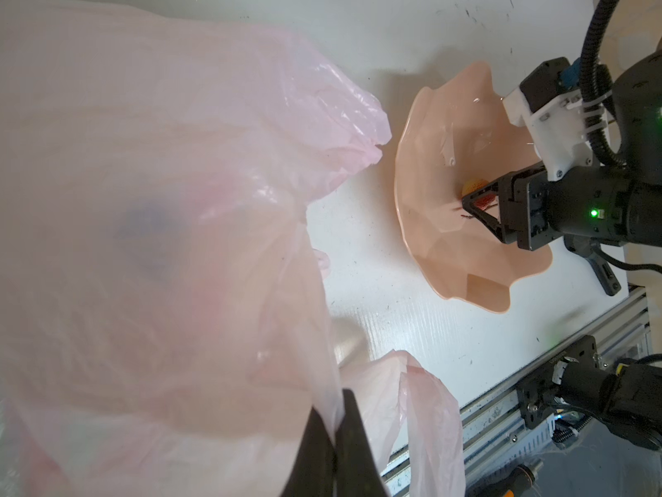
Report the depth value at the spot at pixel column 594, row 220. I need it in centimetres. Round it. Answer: 23 cm.
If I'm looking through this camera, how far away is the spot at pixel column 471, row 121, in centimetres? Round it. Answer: Approximately 34 cm.
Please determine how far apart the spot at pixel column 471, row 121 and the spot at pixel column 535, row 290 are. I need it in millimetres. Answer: Best guess: 263 mm.
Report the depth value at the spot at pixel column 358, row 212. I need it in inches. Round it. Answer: Close to 12 in.
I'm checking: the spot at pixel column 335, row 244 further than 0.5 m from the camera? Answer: No.
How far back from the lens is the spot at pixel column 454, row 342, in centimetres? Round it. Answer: It's about 36 cm away.
